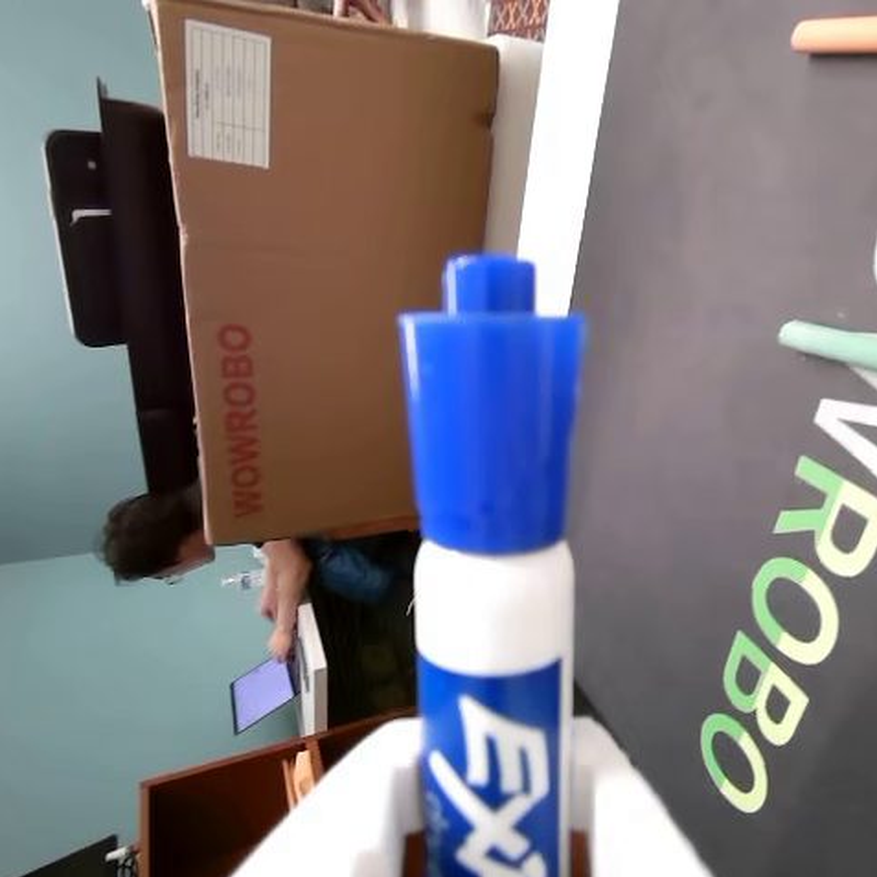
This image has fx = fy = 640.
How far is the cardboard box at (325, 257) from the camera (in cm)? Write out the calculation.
Physical size ≈ 21.3 cm
Edge pixels: (185, 272), (479, 242)
Size in the image = √((479 − 185)² + (272 − 242)²) = 296 px
Depth = focal length × physical size / size in the image = 640 × 21.3 / 296 = 46.1 cm
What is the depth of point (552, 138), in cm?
36.7
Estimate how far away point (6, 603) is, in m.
2.352
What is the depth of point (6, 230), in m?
2.109
